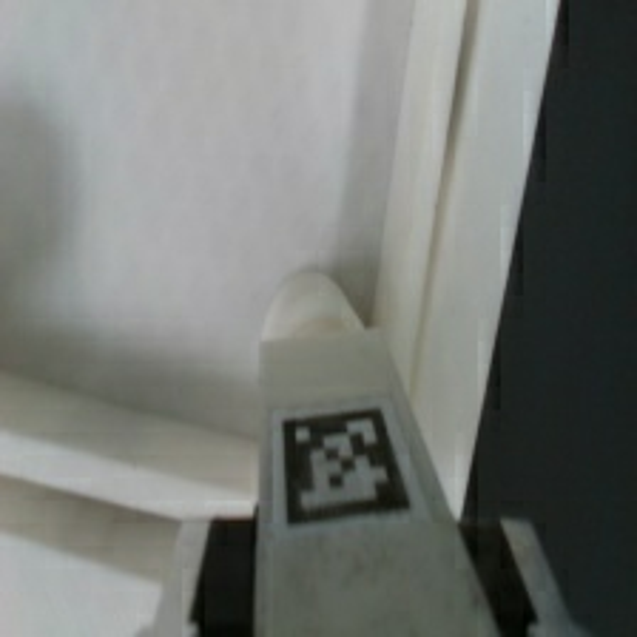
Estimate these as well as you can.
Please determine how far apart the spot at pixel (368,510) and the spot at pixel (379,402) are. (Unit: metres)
0.021
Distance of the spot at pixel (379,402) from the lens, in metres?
0.086
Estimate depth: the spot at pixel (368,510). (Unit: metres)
0.066
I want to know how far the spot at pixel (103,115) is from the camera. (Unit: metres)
0.130
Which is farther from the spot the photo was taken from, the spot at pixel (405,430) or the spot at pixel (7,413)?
spot at pixel (7,413)
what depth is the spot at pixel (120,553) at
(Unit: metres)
0.131
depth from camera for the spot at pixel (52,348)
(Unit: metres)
0.133
